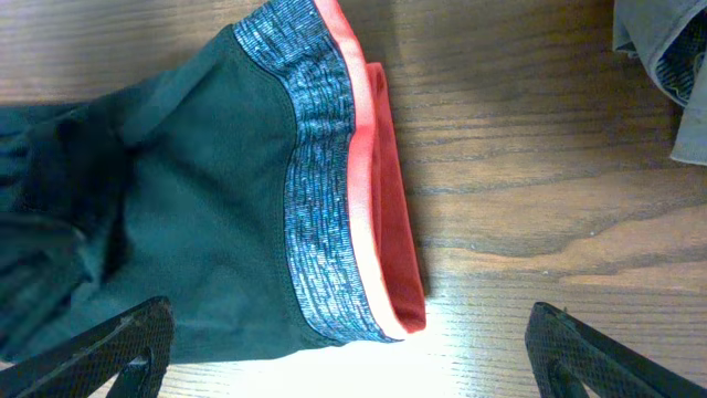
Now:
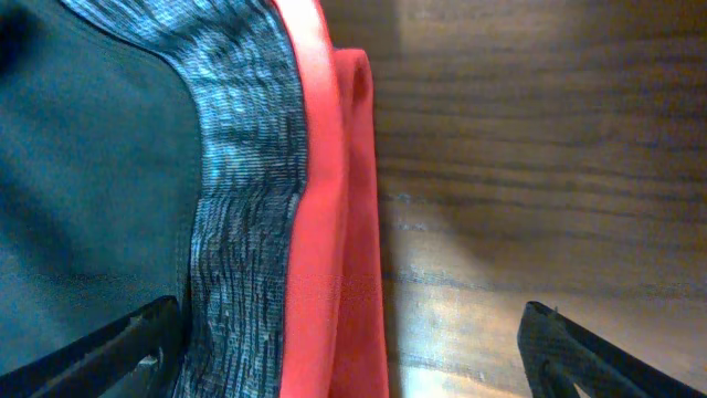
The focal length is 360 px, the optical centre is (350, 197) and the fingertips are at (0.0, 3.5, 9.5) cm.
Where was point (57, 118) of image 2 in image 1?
[220, 122]
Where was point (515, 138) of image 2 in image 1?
[471, 101]
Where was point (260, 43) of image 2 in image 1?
[329, 64]
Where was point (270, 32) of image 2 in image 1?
[334, 58]
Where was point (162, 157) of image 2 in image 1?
[275, 134]
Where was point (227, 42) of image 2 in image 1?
[312, 66]
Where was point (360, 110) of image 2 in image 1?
[381, 96]
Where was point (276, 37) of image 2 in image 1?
[337, 59]
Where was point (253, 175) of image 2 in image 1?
[325, 133]
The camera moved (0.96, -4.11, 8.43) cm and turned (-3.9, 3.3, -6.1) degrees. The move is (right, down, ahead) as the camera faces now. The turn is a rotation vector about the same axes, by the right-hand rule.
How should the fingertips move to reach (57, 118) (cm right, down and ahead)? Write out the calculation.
Same point in image 1: (220, 122)
Lens distortion: small
Corrected for the turn = (220, 122) rotated by (3.9, -3.3, 6.1) degrees = (204, 79)
Shift in x = 204 - 57 = 147 px
Pixels from centre = 204 - 350 = -146 px
Depth = (focal length · move right - pixels from centre · move ahead) / shift = (360 · 0.96 - (-146) · 8.43) / 147 = (345.6 - (-1230.78)) / 147 = 1576.38 / 147 = 10.7 cm
Right of the camera = (x - centre x) · depth / focal length = (57 - 350) · 10.7 / 360 = -8.7 cm
Down from the camera = (y - centre y) · depth / focal length = (118 - 197) · 10.7 / 360 = -2.3 cm
Offset = (right, down, depth) - fingertips = (-8.7, -2.3, 10.7) - (0.0, 3.5, 9.5) = (-8.7, -5.8, 1.2) cm
Between the fingers? no
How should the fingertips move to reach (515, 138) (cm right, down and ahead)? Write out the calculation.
Same point in image 1: (471, 101)
Lens distortion: small
Corrected for the turn = (471, 101) rotated by (3.9, -3.3, 6.1) degrees = (461, 89)
Shift in x = 461 - 515 = -54 px
Pixels from centre = 461 - 350 = 111 px
Depth = (focal length · move right - pixels from centre · move ahead) / shift = (360 · 0.96 - 111 · 8.43) / (-54) = (345.6 - 935.73) / (-54) = -590.13 / (-54) = 10.9 cm
Right of the camera = (x - centre x) · depth / focal length = (515 - 350) · 10.9 / 360 = 5.0 cm
Down from the camera = (y - centre y) · depth / focal length = (138 - 197) · 10.9 / 360 = -1.8 cm
Offset = (right, down, depth) - fingertips = (5.0, -1.8, 10.9) - (0.0, 3.5, 9.5) = (5.0, -5.3, 1.4) cm
Between the fingers? no
